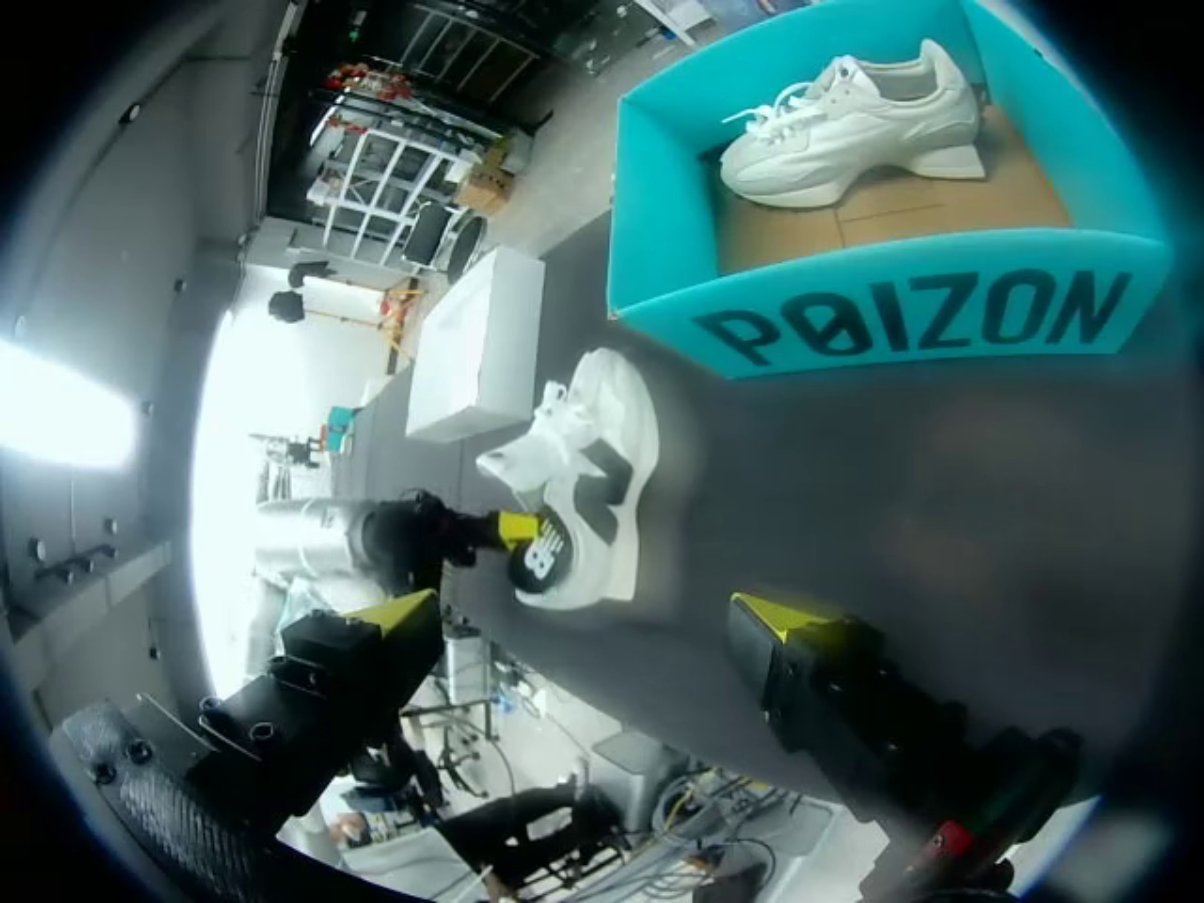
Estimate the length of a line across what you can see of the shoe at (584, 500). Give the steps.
Physical size ≈ 23.4 cm
Edges: (552, 388), (612, 596)
Size in pixels = √((612 - 552)² + (596 - 388)²) = 216 px
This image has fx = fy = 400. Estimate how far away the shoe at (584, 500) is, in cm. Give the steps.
Depth = focal length × physical size / size in pixels = 400 × 23.4 / 216 = 43.3 cm
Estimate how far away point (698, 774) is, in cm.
86.6
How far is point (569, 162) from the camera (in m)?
2.171
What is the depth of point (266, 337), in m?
3.348
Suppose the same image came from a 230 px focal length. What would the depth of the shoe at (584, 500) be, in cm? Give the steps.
Depth = focal length × physical size / size in pixels = 230 × 23.4 / 216 = 24.9 cm
